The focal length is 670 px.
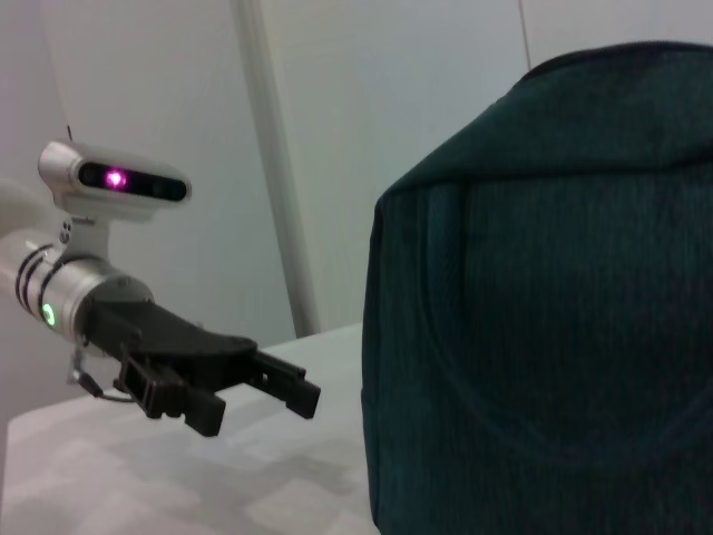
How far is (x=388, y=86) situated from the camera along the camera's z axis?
0.936 meters

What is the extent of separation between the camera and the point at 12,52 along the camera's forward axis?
1.291 meters

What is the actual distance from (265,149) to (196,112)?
0.151 metres

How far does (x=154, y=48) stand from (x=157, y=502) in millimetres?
1073

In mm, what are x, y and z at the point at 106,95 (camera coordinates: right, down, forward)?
(-500, -338, 1320)

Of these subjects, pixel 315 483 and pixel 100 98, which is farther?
pixel 100 98

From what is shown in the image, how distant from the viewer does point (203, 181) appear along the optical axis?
53.67 inches

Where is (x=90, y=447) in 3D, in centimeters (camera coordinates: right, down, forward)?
(-22.8, 14.9, 56.8)

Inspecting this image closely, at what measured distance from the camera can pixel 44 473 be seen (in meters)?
0.525

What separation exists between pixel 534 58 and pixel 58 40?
989 mm

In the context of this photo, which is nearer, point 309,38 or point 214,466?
point 214,466

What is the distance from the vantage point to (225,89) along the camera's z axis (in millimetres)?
1337

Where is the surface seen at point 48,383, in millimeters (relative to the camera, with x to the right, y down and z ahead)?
(-640, 232, 1380)

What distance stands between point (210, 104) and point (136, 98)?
0.140 m

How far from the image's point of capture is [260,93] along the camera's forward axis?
1348 millimetres

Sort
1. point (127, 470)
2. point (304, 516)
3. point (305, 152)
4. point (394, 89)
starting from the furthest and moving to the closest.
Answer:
point (305, 152) → point (394, 89) → point (127, 470) → point (304, 516)

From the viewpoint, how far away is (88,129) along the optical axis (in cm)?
132.9

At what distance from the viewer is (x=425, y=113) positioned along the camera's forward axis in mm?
876

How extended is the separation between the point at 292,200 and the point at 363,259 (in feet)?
0.943

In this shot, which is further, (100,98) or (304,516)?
(100,98)

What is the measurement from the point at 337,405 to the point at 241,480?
13.3 centimetres

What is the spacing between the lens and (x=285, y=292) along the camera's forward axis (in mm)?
1421

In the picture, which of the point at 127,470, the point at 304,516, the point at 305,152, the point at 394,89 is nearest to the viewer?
the point at 304,516
